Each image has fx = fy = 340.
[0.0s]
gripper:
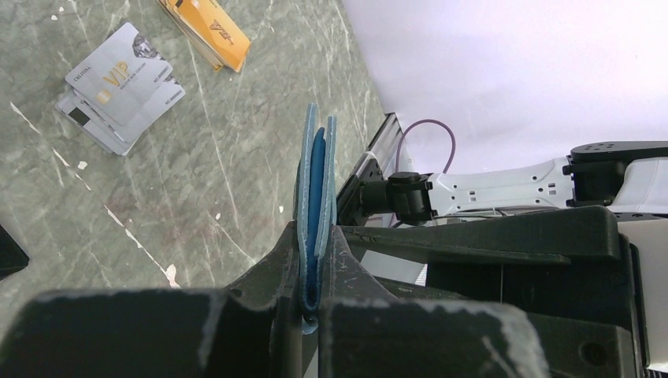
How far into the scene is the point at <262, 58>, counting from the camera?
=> approx. 47.7 cm
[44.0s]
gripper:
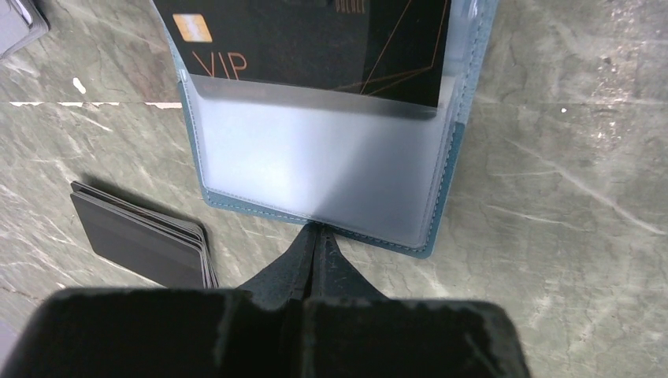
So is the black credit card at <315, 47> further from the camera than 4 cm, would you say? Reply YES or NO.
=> YES
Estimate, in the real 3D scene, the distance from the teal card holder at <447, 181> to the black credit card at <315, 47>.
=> approx. 5.9 cm
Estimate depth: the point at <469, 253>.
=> approx. 13.2 cm
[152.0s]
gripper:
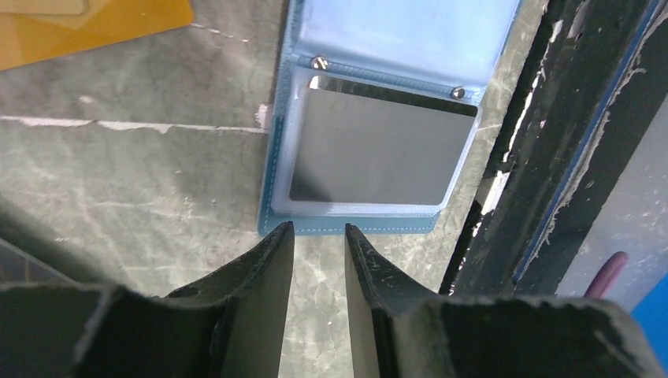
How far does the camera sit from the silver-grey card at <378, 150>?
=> approx. 15.2 cm
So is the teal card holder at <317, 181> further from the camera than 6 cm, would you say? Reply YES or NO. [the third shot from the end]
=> YES
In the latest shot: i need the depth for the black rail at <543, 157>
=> approx. 21.2 cm
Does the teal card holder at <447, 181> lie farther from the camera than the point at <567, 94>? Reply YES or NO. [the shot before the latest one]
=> YES
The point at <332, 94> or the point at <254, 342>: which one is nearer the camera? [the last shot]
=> the point at <254, 342>
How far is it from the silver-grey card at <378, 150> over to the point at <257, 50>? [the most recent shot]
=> approx. 6.5 cm
